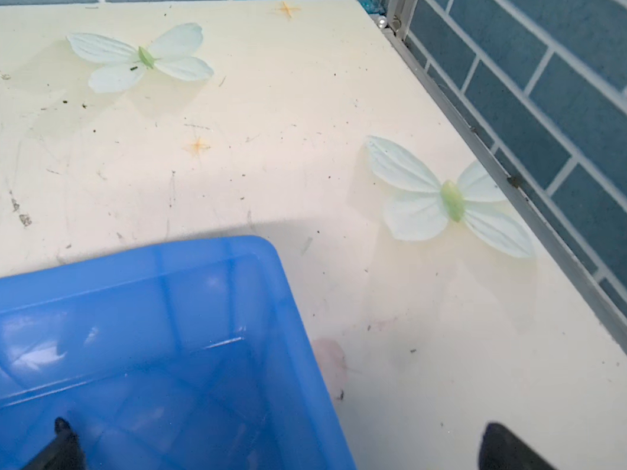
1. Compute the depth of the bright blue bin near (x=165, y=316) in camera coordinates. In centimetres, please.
14.2
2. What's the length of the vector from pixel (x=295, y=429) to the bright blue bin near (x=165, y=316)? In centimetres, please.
5.8
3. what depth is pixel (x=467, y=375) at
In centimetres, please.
18.8
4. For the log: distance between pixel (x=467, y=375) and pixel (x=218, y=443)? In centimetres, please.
11.1
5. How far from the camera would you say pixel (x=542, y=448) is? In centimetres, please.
17.6
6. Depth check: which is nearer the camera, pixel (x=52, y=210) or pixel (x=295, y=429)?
pixel (x=295, y=429)
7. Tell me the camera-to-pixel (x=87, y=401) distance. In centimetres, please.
14.9
